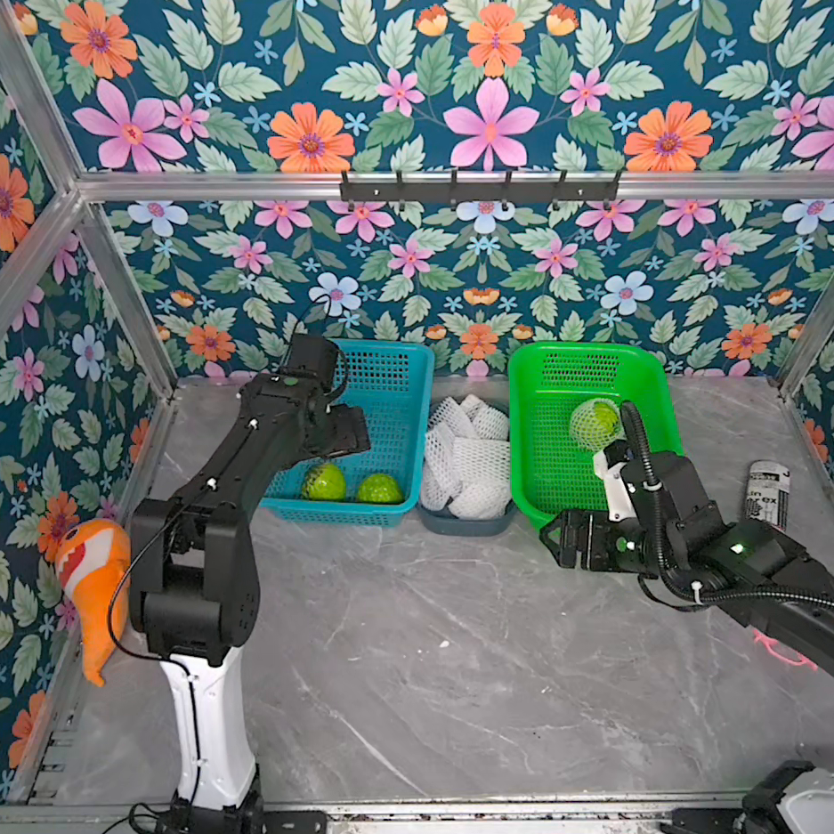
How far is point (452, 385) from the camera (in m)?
1.221
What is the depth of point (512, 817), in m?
0.778
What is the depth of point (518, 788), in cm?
79.9
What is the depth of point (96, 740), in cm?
83.4
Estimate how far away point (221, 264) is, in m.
1.068
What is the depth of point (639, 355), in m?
1.146
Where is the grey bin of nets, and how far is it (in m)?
(435, 522), 1.011 m
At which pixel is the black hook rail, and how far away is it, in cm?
(453, 190), 93.5 cm
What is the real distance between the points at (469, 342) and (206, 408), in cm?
50.4
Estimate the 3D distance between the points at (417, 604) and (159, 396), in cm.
68.0
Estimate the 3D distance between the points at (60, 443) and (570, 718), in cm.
82.1
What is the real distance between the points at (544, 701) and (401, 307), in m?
0.676
